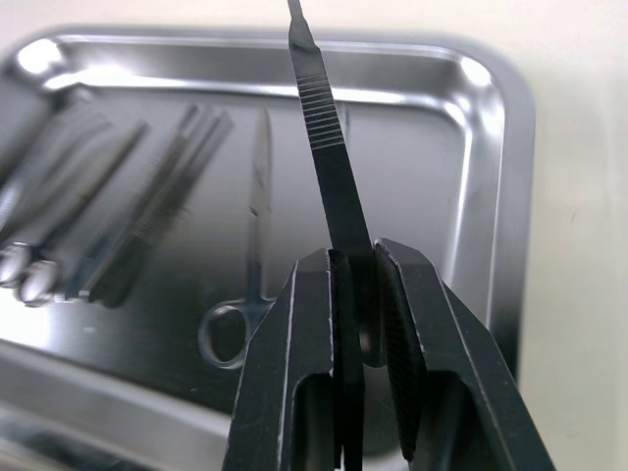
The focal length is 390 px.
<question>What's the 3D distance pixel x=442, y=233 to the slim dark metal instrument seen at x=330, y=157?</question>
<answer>8 centimeters</answer>
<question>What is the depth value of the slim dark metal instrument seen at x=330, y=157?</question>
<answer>10 centimeters</answer>
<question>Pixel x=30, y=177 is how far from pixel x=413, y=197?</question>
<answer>21 centimeters</answer>
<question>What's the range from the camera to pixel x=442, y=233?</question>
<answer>16 centimeters</answer>
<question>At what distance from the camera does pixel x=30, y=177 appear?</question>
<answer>22 centimeters</answer>
